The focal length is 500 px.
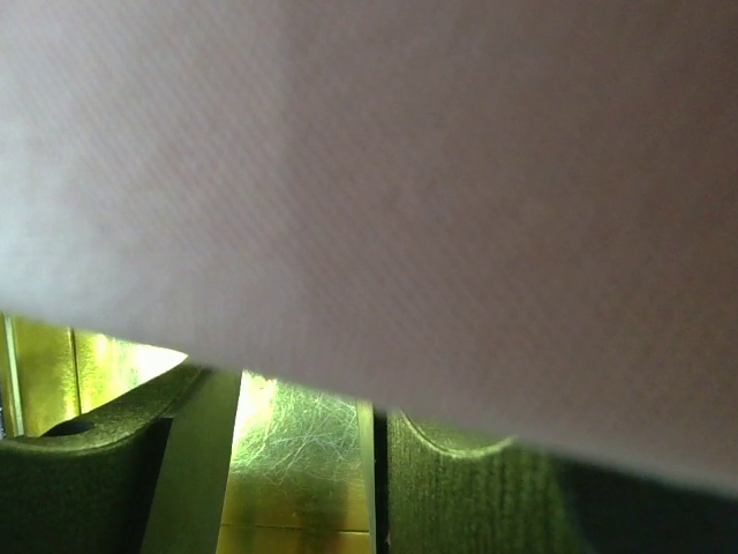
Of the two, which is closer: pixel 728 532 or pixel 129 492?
pixel 728 532

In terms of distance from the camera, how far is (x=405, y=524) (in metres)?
0.065

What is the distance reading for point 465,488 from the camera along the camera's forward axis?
49mm

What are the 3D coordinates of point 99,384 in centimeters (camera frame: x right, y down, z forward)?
(-10.5, 4.2, 18.4)

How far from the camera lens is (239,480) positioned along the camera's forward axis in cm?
20.9

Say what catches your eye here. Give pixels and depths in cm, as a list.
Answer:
- tray [294, 450]: 20.7 cm

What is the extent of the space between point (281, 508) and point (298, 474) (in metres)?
0.019

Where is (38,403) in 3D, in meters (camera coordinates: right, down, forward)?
(-0.113, 0.043, 0.158)

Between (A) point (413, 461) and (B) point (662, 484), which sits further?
(A) point (413, 461)

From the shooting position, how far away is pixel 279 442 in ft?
0.672

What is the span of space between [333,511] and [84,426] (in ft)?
0.560

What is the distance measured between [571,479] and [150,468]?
54 millimetres

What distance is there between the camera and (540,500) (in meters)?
0.035

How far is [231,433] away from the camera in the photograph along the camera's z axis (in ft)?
0.397

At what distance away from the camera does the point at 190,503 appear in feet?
0.277

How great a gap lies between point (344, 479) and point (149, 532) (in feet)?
0.525

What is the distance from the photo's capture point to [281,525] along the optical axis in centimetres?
21.7

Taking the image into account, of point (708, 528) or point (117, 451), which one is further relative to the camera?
point (117, 451)
